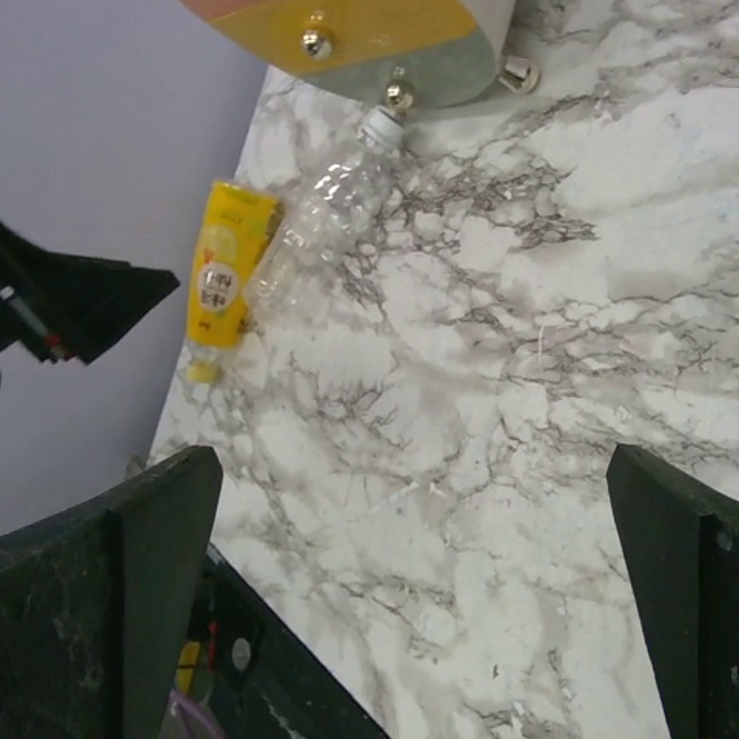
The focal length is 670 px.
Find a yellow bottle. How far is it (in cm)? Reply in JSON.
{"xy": [222, 260], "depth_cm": 68.1}
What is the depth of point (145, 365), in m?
0.847
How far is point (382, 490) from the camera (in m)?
0.528
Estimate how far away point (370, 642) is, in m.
0.506
